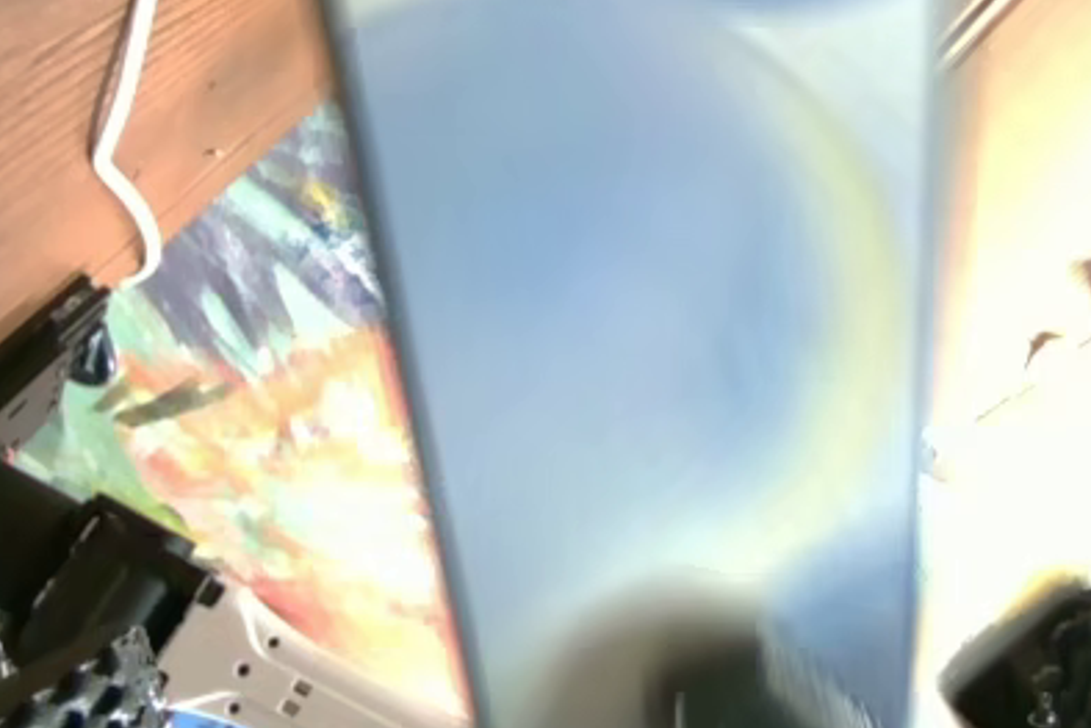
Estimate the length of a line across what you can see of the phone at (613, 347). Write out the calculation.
Physical size ~ 6.5 cm
Opposite edges: (397, 347), (929, 347)
Apparent size = 929 - 397 = 532 px
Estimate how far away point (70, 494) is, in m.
0.455
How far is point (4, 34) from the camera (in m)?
0.330
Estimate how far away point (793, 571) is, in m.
0.125
